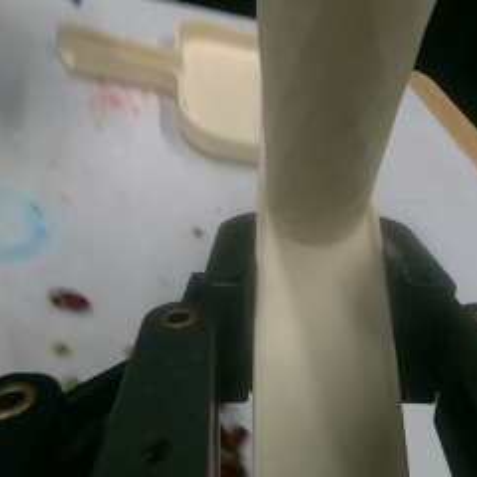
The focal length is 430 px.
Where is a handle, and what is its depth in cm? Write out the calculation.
Position in the image: (102, 54)
Opposite edges: (59, 45), (177, 71)
Size in pixels = sqrt((177 - 59)^2 + (71 - 45)^2) = 121 px
Real size ≈ 8.4 cm
Distance from the camera = focal length * real size / size in pixels = 430 * 8.4 / 121 = 29.9 cm
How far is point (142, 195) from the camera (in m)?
0.248
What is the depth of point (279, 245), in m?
0.094
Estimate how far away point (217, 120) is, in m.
0.318
